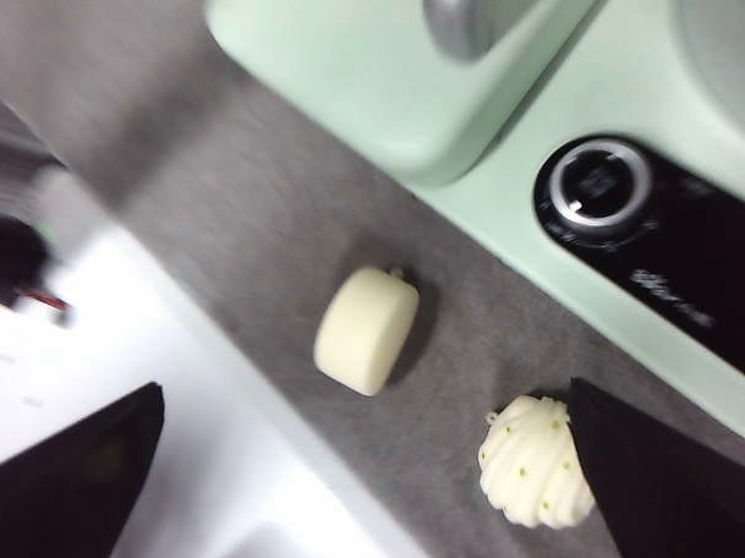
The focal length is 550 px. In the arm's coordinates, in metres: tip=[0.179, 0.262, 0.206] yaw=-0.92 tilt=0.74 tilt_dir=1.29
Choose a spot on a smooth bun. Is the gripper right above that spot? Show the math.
Smooth bun: pixel (366, 327)
Going straight down, the gripper lands at: (534, 390)
Gap right in the image ≈ -0.074 m
Gap up in the image ≈ 0.030 m
Image right, in the arm's axes = (cos(yaw), sin(yaw)) = (cos(-0.92), sin(-0.92)) = (0.606, -0.796)
Image up, in the arm's axes = (-sin(yaw), cos(yaw)) = (0.796, 0.606)
Move = gap right · image right + gap up · image up = -0.074 · (0.606, -0.796) + 0.030 · (0.796, 0.606) = (-0.021, 0.077) m
New position = tip + move = (0.179, 0.262) + (-0.021, 0.077) = (0.158, 0.339) m
Distance to move = √((-0.021)² + 0.077²) = 0.080 m
Lined up (within 0.02 m)? 0.080 ≥ 0.02, so no
